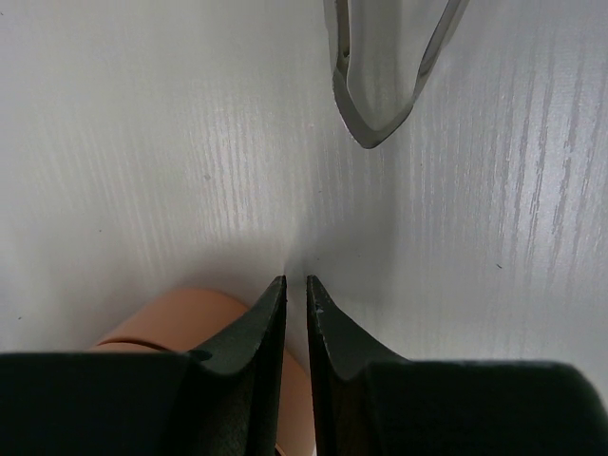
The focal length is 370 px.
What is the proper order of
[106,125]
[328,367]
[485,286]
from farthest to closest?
[106,125] → [485,286] → [328,367]

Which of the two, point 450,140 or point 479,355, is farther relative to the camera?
point 479,355

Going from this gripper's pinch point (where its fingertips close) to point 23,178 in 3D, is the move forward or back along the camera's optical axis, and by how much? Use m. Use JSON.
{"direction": "forward", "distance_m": 0.025}

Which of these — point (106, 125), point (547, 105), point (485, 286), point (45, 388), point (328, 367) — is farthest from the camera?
point (106, 125)

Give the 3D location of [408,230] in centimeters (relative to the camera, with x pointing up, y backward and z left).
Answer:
(0.0, -13.0, -3.7)

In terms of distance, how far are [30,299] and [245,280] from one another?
14.1 centimetres

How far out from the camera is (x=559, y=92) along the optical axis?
0.334ft

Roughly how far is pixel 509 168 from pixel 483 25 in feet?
0.14

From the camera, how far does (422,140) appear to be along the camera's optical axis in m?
0.12

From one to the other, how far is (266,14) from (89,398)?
118 mm

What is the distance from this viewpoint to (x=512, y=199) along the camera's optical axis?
0.380 ft

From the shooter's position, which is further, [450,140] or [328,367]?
[450,140]

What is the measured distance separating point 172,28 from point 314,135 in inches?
2.41

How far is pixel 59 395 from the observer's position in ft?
0.10

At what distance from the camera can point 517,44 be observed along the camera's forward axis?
0.329 feet

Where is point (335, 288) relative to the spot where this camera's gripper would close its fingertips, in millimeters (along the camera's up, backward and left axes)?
(-2, 2, -16)

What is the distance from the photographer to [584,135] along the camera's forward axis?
104 mm

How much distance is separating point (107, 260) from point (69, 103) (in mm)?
73

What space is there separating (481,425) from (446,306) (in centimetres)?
11.3

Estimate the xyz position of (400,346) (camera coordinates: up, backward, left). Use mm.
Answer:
(-46, -149, -39)

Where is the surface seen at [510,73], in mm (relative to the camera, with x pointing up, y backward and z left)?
(44, -103, -58)

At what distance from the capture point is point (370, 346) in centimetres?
8.1

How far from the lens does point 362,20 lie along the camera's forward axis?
4.29 inches

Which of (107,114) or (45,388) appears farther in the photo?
(107,114)

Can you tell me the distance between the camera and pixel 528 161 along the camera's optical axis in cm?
11.1

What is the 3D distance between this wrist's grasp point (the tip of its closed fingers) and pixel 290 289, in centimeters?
0.7

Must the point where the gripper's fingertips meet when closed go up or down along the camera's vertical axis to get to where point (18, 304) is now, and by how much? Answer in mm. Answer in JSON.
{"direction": "down", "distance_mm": 23}
